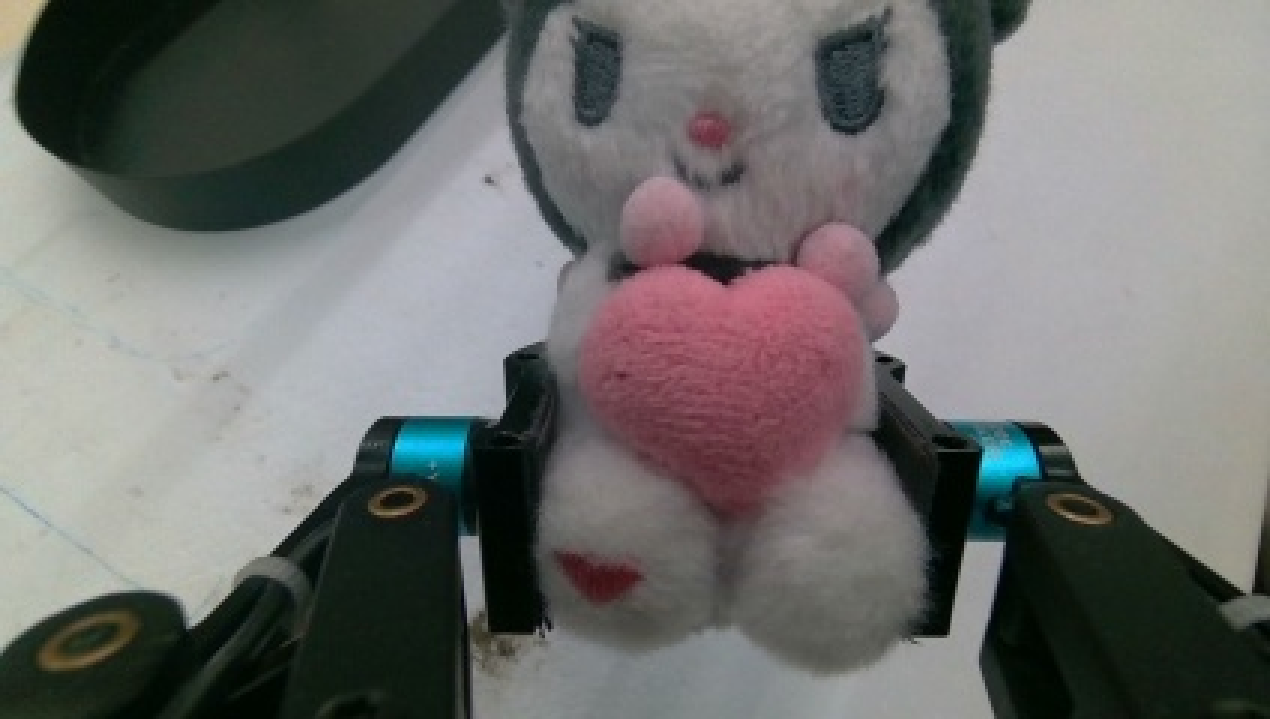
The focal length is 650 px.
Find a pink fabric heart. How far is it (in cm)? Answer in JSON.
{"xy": [720, 366], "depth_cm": 5.5}
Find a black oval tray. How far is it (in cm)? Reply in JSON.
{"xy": [223, 109], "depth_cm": 26.8}
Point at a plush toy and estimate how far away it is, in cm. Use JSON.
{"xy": [747, 130], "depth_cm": 6.1}
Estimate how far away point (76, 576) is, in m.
0.187
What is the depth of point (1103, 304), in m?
0.206
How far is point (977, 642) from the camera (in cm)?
16.7
